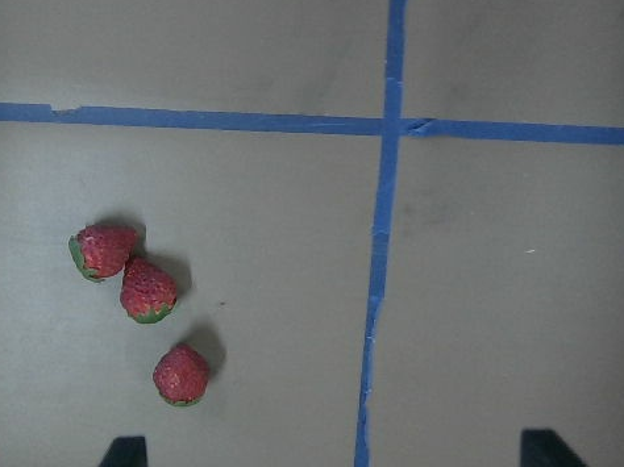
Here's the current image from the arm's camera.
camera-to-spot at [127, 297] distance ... 33.6 centimetres
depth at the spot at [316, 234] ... 36.0 centimetres
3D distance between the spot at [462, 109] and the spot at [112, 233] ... 20.8 centimetres
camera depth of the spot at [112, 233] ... 33.4 centimetres
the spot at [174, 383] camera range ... 34.5 centimetres
